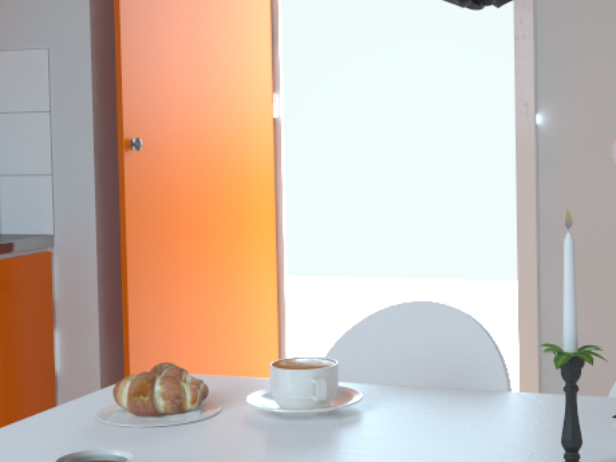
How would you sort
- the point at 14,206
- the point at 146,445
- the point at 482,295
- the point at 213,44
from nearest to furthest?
the point at 146,445, the point at 14,206, the point at 213,44, the point at 482,295

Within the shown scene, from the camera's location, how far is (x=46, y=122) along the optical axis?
3538 millimetres

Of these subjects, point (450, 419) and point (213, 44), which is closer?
point (450, 419)

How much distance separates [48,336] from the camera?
3553 mm

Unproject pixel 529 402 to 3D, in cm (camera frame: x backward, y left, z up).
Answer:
(-164, -31, -24)

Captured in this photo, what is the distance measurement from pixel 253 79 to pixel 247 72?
2.0 inches

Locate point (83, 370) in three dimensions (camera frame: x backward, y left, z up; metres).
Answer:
(-3.56, 0.66, -0.41)

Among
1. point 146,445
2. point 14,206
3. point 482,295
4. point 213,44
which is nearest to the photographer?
point 146,445

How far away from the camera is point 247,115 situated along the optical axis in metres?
4.04

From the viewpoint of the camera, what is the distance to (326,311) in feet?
49.0

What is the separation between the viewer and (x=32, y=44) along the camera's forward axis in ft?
11.6

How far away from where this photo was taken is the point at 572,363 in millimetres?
1270

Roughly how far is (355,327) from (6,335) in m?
1.62

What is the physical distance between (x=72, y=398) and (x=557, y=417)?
90.2 inches

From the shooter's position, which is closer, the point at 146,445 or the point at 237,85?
the point at 146,445

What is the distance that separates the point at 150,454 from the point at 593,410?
1.93ft

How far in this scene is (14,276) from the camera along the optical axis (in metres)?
3.39

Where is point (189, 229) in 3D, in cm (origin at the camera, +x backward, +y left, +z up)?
(-374, 37, 1)

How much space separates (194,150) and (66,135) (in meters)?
0.43

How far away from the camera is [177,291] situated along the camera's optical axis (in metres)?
3.69

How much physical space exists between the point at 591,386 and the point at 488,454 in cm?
263

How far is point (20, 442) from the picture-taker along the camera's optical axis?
1518 millimetres
